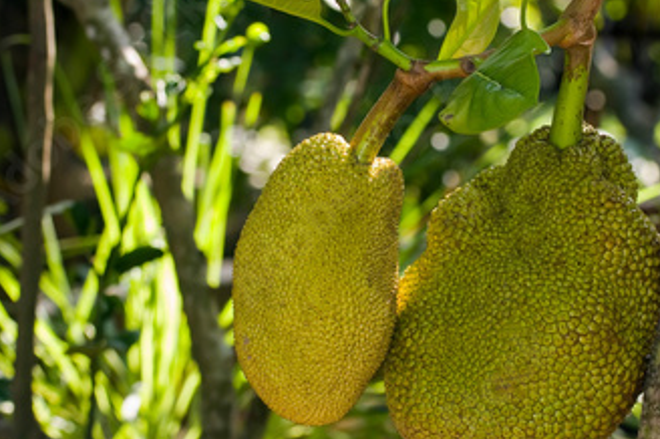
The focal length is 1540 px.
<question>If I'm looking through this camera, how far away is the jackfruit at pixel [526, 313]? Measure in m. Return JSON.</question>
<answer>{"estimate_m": 1.39}</answer>
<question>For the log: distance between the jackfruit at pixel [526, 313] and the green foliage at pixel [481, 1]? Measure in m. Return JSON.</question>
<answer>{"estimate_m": 0.29}</answer>
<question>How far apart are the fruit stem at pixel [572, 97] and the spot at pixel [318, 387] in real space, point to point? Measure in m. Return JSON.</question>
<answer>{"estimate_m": 0.35}</answer>
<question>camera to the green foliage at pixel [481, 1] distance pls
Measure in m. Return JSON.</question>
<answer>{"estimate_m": 1.42}</answer>
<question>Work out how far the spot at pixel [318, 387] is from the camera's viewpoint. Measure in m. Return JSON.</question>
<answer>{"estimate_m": 1.40}</answer>
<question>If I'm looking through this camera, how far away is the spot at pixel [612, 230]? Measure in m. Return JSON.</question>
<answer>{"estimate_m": 1.41}</answer>
